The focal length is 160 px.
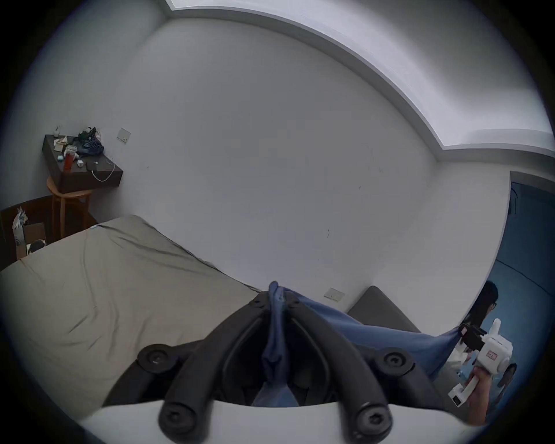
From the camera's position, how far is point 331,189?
1.032 m

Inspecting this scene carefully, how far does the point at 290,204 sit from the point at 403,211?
963 millimetres

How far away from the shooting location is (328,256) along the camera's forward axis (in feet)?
3.743

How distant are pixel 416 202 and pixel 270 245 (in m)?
1.301

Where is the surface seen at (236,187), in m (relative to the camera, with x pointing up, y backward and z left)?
(0.221, -0.989, 0.258)

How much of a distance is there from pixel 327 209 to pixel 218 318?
0.929 meters

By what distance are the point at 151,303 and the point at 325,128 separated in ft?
4.522

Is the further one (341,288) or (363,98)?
(341,288)

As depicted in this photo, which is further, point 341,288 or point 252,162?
point 341,288

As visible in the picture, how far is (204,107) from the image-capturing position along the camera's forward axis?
0.845 meters

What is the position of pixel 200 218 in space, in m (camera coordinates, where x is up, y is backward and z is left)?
(0.026, -1.018, 0.513)

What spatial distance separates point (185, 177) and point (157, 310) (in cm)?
80.3

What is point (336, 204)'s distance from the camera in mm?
1056

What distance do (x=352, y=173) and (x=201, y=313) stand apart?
1238 mm

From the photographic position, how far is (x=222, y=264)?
1.101 m

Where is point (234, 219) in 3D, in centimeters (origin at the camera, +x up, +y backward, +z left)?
(2.0, -103.4, 27.9)

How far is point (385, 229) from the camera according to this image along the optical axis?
1128 mm

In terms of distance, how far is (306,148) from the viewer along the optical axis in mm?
960

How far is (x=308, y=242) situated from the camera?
110.3 centimetres

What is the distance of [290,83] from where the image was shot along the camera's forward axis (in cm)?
84.4

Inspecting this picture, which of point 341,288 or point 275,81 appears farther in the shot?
point 341,288
